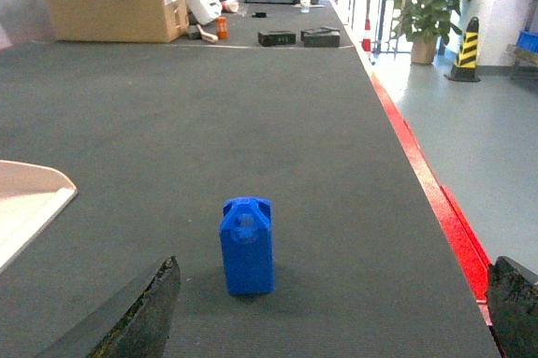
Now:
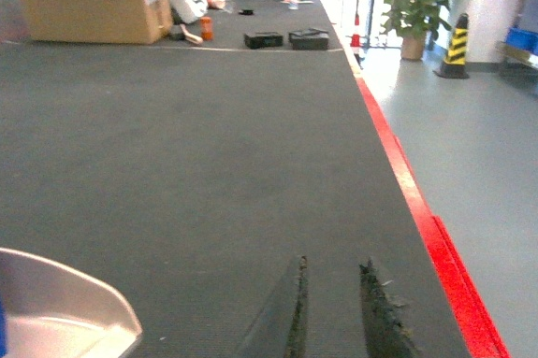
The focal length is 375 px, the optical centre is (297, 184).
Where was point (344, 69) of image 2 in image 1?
[355, 63]
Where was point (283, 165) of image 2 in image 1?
[297, 143]
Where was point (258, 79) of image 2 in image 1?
[272, 72]
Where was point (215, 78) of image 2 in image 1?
[231, 71]
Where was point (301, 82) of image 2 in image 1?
[314, 74]
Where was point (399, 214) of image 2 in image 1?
[407, 183]
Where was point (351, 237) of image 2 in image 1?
[362, 202]
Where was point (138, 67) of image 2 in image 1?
[158, 62]
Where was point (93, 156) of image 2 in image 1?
[118, 135]
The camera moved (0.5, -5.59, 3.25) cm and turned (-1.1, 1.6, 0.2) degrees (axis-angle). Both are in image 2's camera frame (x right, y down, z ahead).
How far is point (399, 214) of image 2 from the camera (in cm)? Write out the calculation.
Same point in image 1: (407, 183)
Lens distortion: small
With the camera's turn undone = (407, 183) rotated by (1.1, -1.6, -0.2) degrees = (396, 175)
Disparity in y = 175 - 214 = -39 px
Pixels from centre = 175 - 184 = -9 px
Depth = (focal length * move down - pixels from centre * move ahead) / disparity = (375 * (-5.59) - (-9) * 3.25) / (-39) = (-2096.25 - (-29.25)) / (-39) = -2067 / (-39) = 53.0 cm
